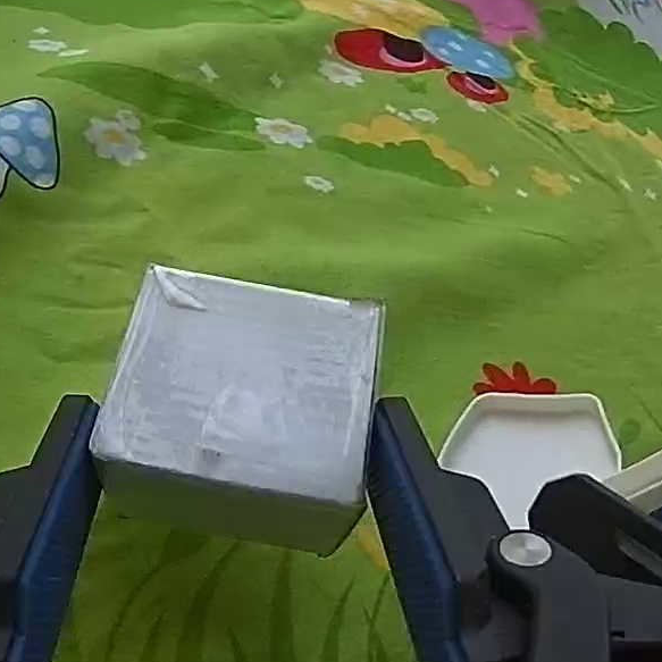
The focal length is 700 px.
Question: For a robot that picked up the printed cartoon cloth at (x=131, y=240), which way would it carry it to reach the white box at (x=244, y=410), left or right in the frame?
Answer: right

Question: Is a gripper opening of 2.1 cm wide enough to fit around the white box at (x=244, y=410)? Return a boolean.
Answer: false

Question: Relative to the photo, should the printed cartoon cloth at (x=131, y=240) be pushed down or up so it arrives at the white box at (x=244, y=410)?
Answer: down

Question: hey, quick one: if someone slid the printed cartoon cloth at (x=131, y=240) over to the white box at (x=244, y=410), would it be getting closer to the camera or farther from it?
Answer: closer

